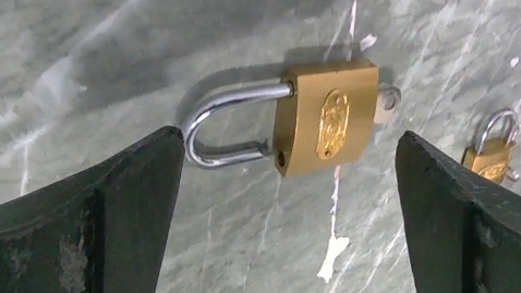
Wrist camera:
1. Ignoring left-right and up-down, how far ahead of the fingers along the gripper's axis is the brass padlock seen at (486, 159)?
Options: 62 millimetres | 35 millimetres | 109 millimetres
62 millimetres
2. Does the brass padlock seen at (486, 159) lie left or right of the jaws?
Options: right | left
right
